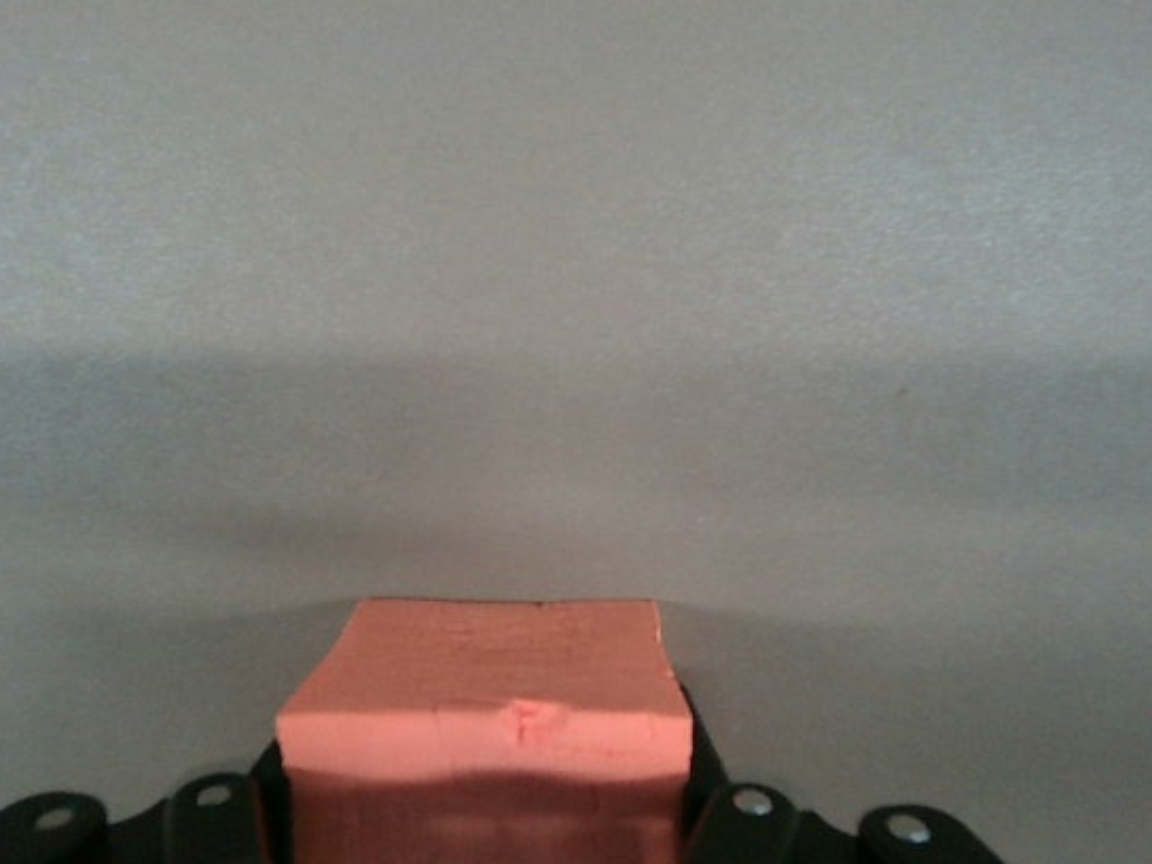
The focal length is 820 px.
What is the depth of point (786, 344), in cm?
15.7
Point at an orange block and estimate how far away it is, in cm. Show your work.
Position in the image: (490, 750)
Edge pixels: (286, 769), (687, 769)
Span in pixels = 687 − 286 = 401 px
Physical span ≈ 5.9 cm
Distance = focal length × physical span / span in pixels = 820 × 5.9 / 401 = 12.1 cm
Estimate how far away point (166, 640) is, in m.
0.170
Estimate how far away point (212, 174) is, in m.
0.157
